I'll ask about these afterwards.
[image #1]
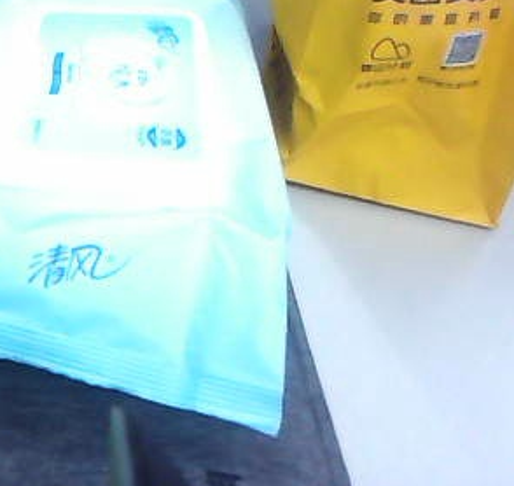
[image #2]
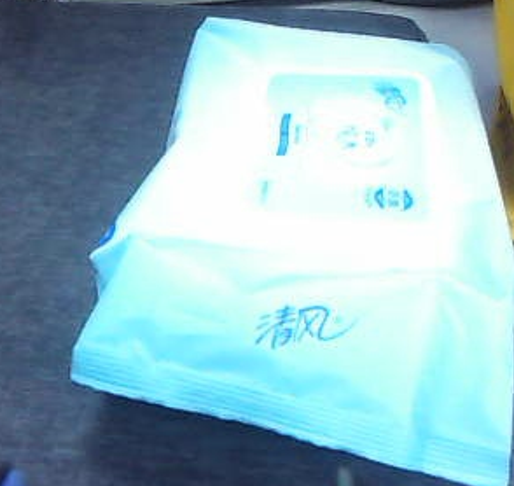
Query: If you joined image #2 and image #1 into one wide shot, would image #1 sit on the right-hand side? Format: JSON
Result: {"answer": "yes"}
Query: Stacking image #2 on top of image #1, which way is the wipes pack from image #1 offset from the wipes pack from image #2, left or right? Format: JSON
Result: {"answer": "left"}
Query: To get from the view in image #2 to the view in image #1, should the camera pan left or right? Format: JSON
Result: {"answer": "right"}
